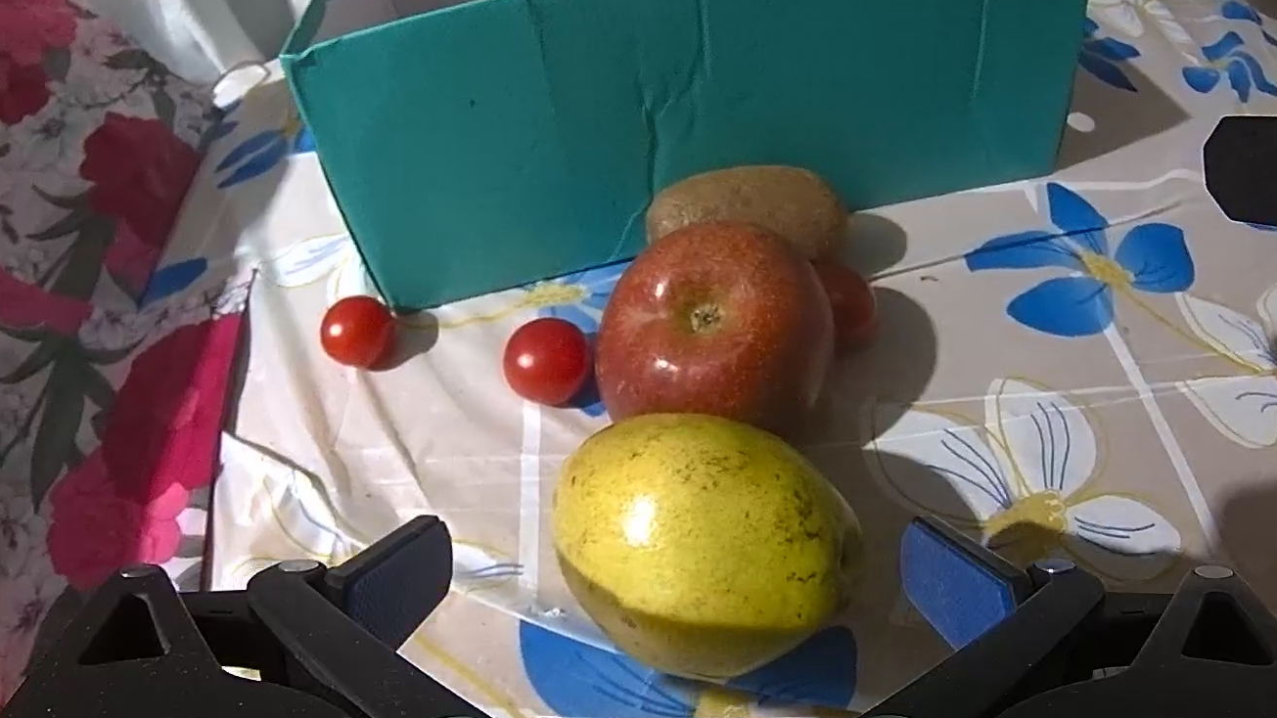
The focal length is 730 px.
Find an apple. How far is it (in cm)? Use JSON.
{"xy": [717, 320], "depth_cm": 18.1}
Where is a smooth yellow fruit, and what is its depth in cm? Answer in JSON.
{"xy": [701, 540], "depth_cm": 13.1}
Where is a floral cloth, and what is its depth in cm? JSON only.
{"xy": [54, 417], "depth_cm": 23.3}
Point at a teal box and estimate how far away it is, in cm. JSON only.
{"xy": [516, 59], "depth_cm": 20.0}
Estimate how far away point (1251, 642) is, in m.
0.062
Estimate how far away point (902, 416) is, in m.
0.212
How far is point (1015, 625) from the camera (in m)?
0.078
